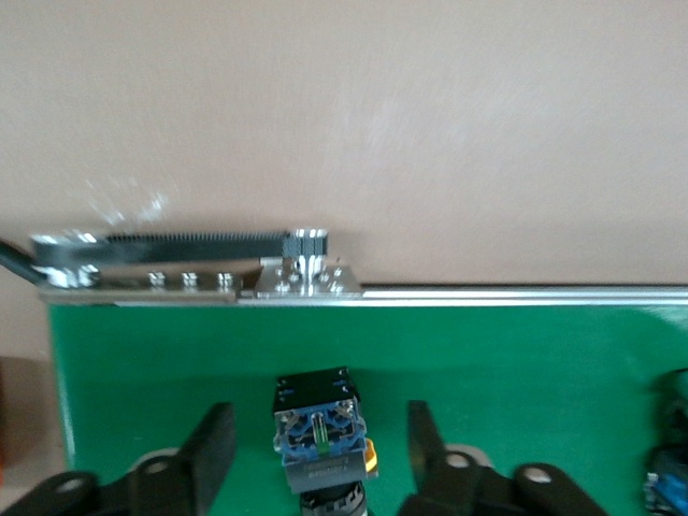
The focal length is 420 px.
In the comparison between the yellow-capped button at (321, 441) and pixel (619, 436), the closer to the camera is the yellow-capped button at (321, 441).
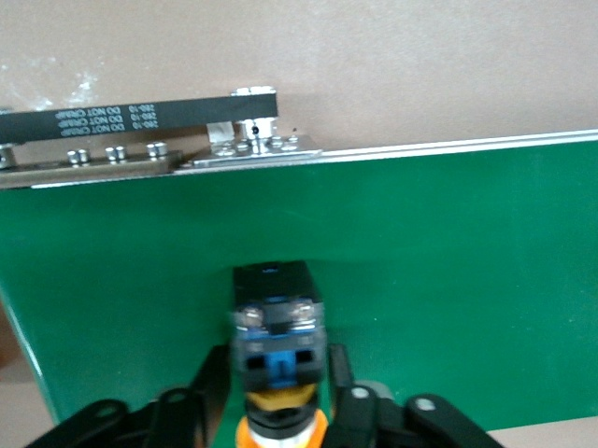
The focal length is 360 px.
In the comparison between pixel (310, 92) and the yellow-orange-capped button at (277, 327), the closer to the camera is the yellow-orange-capped button at (277, 327).
